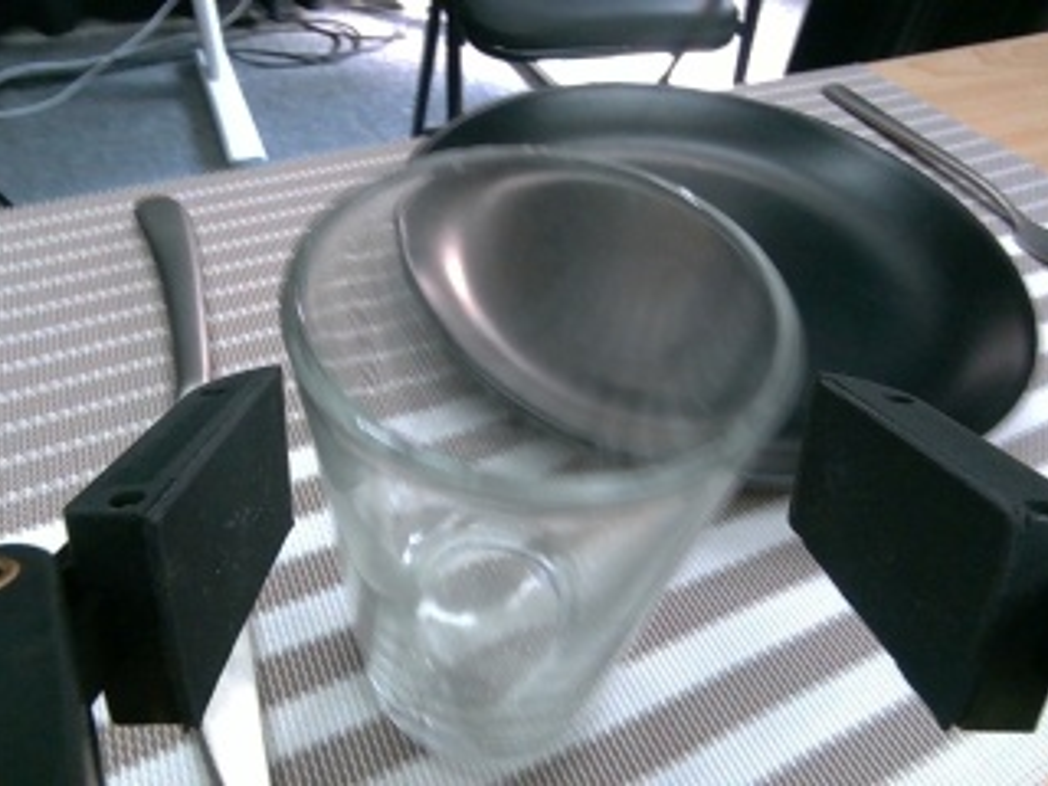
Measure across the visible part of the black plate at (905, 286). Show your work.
Physical size: about 19.9 cm
Opposite edges: (544, 92), (1033, 367)
Size in the image = sqrt((1033 - 544)^2 + (367 - 92)^2) = 561 px
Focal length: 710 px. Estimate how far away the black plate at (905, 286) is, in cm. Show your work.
Distance from the camera = focal length * physical size / size in the image = 710 * 19.9 / 561 = 25.2 cm
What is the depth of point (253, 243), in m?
0.27
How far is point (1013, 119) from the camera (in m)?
0.37
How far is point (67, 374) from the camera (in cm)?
21.8
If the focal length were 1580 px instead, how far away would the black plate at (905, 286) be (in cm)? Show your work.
Distance from the camera = focal length * physical size / size in the image = 1580 * 19.9 / 561 = 56.0 cm
